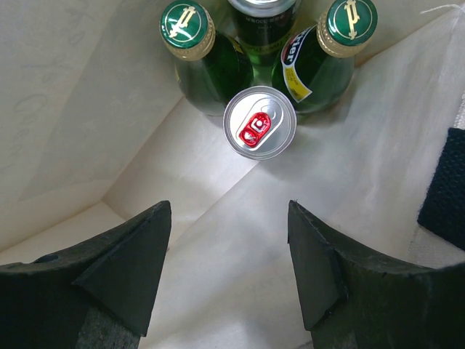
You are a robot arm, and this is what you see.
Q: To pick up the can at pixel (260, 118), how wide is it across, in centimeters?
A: 5 cm
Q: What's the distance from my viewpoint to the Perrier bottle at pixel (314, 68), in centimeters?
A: 19 cm
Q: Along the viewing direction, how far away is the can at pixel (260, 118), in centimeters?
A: 20 cm
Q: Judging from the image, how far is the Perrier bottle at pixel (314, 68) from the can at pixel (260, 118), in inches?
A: 2 in
